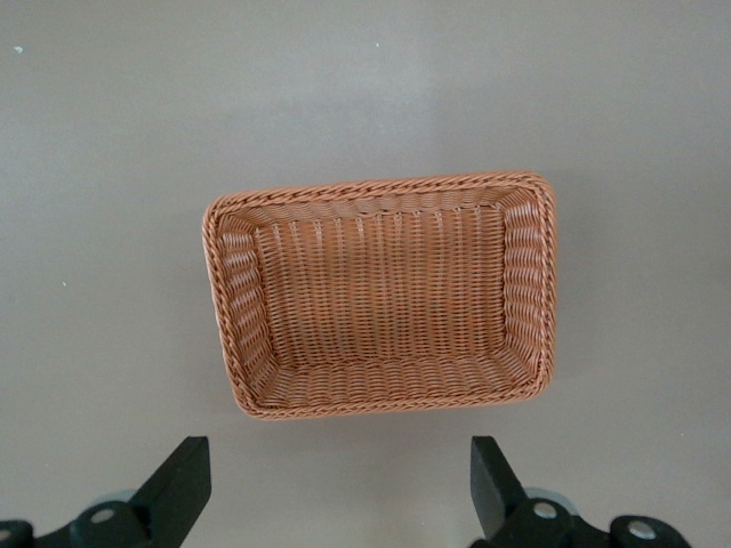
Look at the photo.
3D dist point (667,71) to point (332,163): 35.9 cm
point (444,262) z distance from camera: 49.6 cm
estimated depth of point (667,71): 45.3 cm
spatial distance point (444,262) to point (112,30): 41.7 cm
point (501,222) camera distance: 48.4 cm
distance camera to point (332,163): 47.3 cm
